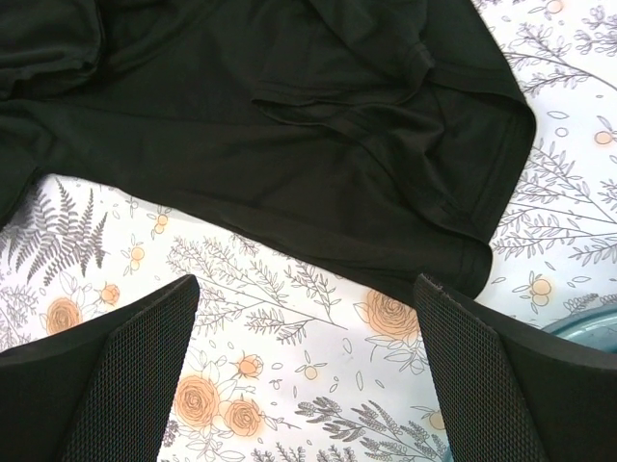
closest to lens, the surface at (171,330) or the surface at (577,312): the surface at (171,330)
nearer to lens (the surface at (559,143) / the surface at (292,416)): the surface at (559,143)
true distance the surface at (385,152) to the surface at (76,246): 0.278 meters
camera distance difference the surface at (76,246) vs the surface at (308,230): 0.062 meters
